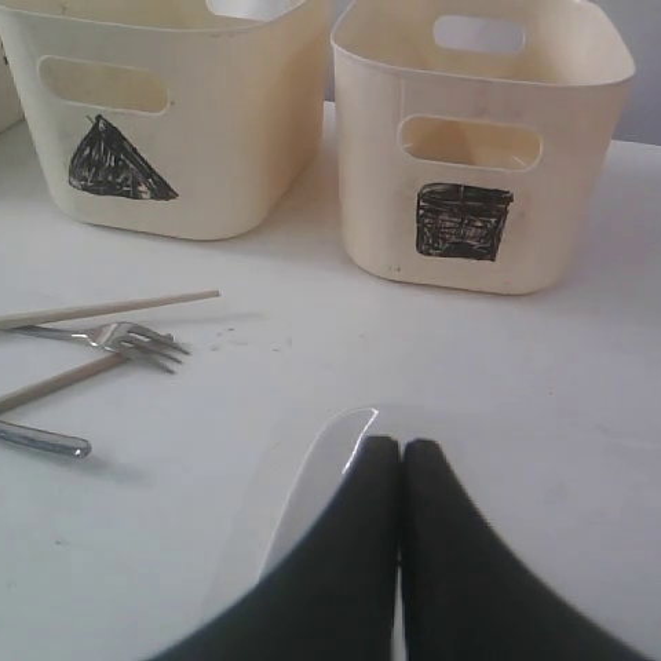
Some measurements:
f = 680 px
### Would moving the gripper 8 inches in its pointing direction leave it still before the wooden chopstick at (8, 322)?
Yes

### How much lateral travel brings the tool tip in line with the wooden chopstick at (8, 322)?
0.226 meters to the left

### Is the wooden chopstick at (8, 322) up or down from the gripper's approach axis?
Down

